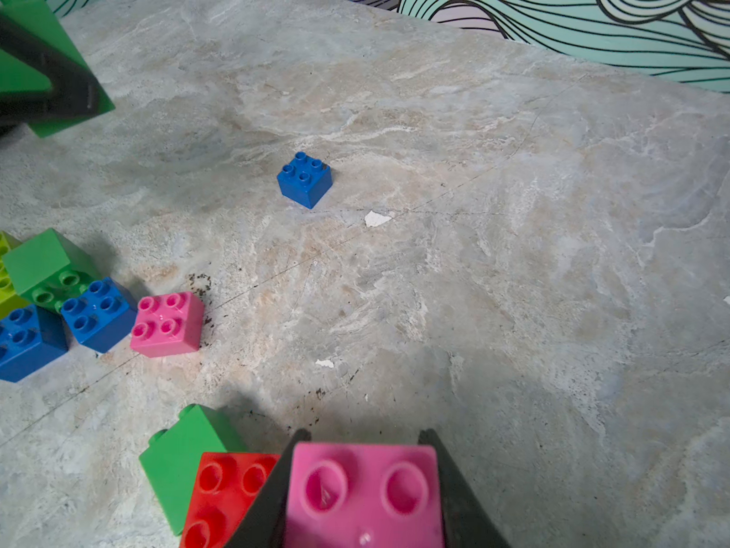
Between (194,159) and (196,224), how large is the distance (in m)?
0.076

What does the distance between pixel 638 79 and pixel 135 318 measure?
1.739 feet

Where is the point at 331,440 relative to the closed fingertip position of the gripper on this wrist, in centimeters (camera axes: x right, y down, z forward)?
(-1.7, 3.7, 7.7)

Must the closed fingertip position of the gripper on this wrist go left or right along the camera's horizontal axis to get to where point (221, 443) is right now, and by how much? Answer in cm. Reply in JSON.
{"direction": "left", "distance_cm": 6.5}

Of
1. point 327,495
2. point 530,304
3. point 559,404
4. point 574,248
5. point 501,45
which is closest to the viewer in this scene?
point 327,495

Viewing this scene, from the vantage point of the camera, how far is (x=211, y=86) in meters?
0.340

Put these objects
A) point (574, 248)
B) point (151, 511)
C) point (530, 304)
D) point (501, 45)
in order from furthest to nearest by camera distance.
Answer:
point (501, 45) > point (574, 248) > point (530, 304) > point (151, 511)

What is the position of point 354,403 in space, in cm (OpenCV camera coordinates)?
(-0.6, 7.1, 18.2)

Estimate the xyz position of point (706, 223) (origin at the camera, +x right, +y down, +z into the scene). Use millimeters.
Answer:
(274, -38, 252)

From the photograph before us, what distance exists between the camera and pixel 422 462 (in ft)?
0.224

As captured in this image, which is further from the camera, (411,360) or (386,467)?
(411,360)

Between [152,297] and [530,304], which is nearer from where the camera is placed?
[152,297]

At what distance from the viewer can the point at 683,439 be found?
0.578 ft

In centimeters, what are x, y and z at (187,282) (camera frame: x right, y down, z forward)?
(-12.7, 0.6, 21.8)

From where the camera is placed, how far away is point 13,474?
0.534 ft

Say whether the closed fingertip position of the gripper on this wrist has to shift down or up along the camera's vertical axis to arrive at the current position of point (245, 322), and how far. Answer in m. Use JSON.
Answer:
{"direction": "up", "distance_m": 0.019}

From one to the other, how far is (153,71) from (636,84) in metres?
0.550

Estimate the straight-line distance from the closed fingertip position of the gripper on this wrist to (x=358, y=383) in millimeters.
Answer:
93

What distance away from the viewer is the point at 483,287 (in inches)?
8.69

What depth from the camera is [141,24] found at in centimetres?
41.1

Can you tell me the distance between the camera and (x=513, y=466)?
168mm

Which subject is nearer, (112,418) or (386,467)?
(386,467)

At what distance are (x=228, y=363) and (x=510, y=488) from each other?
6.78 inches

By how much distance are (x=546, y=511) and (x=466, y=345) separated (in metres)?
0.085

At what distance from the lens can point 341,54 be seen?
376mm

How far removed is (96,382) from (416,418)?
0.196 m

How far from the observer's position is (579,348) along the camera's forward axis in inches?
7.89
